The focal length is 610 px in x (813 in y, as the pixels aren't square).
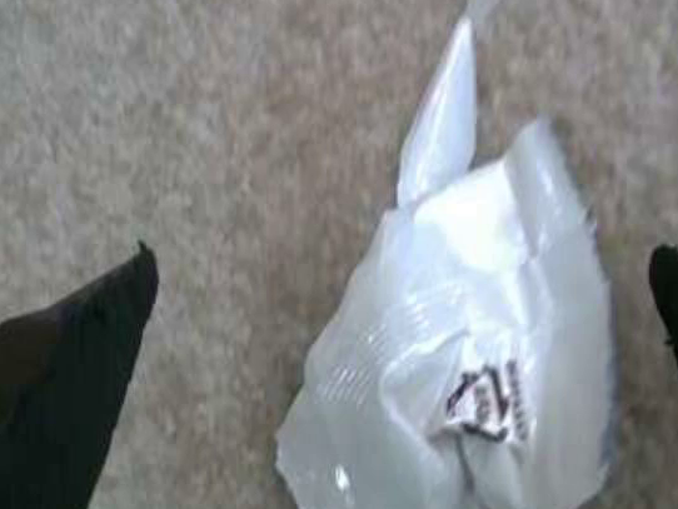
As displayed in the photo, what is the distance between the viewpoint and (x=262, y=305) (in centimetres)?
16.7

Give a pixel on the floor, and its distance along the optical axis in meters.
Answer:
(8,74), 0.203 meters

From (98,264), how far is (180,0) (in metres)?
0.064

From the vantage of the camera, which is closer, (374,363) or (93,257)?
(374,363)

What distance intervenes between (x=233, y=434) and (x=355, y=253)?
49 mm

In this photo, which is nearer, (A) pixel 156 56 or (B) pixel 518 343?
(B) pixel 518 343

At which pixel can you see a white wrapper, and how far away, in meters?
(457, 375), 0.134 meters

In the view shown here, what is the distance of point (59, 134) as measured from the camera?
0.631 ft

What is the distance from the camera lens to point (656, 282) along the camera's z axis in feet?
0.396

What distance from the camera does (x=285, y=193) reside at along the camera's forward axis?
0.555ft

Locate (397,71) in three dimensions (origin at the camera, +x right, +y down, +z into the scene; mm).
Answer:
(15, -36, 163)

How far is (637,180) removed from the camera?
138 millimetres

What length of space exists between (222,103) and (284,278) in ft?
0.144

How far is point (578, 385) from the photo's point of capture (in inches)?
5.21

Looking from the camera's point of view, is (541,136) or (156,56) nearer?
(541,136)

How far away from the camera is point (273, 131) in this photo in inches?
6.79

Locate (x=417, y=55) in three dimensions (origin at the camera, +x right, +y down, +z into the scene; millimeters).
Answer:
(21, -39, 161)

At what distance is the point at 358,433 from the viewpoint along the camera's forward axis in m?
0.142

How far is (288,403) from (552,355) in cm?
6.8
